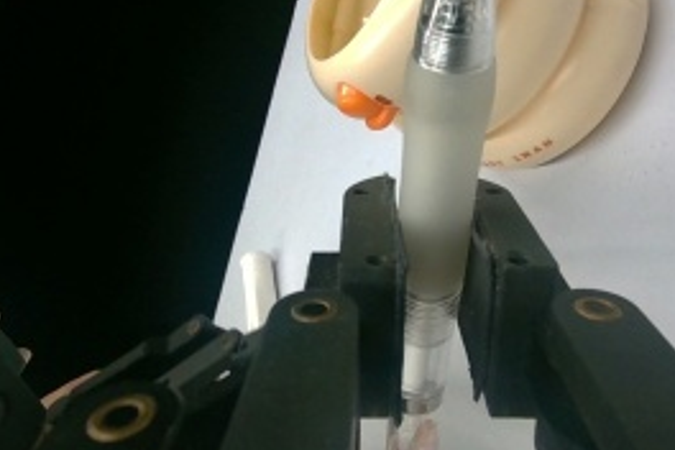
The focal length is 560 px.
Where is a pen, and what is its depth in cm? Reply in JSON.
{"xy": [451, 67], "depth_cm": 7.3}
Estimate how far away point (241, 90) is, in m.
1.30
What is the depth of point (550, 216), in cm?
21.4
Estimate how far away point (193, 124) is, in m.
1.24
